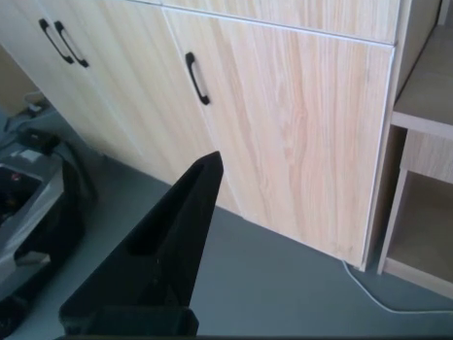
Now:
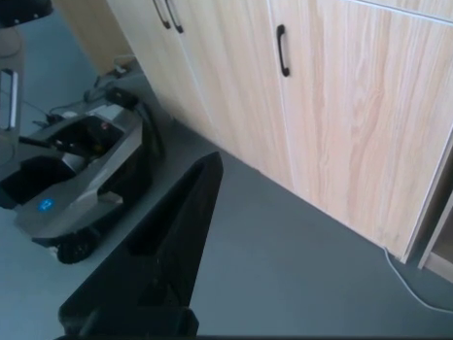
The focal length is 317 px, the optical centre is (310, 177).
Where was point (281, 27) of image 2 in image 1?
[190, 55]
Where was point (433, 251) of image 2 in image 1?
[388, 256]
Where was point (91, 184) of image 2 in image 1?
[7, 246]
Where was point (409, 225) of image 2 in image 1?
[360, 237]
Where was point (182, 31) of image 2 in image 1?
[87, 65]
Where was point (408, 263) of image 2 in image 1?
[367, 271]
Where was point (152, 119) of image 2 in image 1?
[77, 159]
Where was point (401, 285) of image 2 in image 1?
[363, 294]
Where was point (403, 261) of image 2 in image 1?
[362, 270]
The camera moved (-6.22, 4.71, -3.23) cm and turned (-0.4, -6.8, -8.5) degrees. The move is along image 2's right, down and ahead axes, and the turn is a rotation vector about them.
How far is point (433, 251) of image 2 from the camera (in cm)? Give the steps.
Match in image 1: (388, 256)
Lens distortion: small
With the camera's turn undone = (388, 256) rotated by (0.4, 6.8, 8.5) degrees = (416, 270)
Shift in y = 270 - 251 = 19 px
Pixels from centre = 270 - 177 = 93 px
Depth = (focal length · move down - pixels from centre · move ahead) / shift = (317 · 4.71 - 93 · (-3.23)) / 19 = (1493.07 - (-300.39)) / 19 = 1793.46 / 19 = 94.4 cm
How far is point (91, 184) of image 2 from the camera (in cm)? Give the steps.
Match in image 1: (7, 246)
Lens distortion: too large to triangulate
Estimated depth ≈ 103.7 cm
